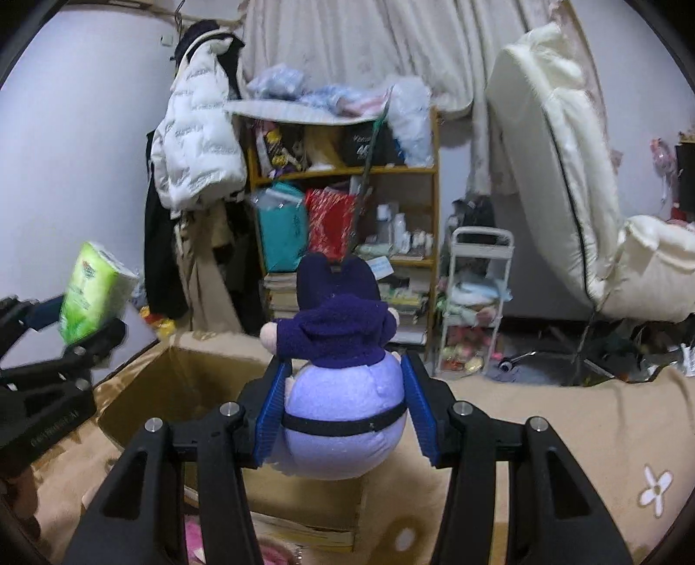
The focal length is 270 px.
<question>The point at column 201, row 440 — depth? Say it as you would aloud.</question>
<answer>Six centimetres</answer>
<question>quick q: the point at column 279, row 184 farther from cam than the point at column 529, row 147?</question>
<answer>Yes</answer>
<question>Please compute the straight-line distance between the point at column 361, row 301 and the point at column 529, row 147. Say it as you would aloud.</question>
<answer>Seventy-six centimetres</answer>
<question>For the point at column 206, row 117 and the point at column 365, row 308, which is farther from the camera?</question>
<answer>The point at column 206, row 117</answer>
<question>Less than 200 centimetres between the lens and the point at column 544, row 250?</question>
<answer>Yes</answer>
<question>From where this photo was taken, how far away is the point at column 361, row 301? Say it as you would aloud.</question>
<answer>Ten centimetres</answer>
<question>How distant is the point at column 206, row 117 from the point at column 201, row 440? Say it as you would aloud.</question>
<answer>Ninety-four centimetres</answer>
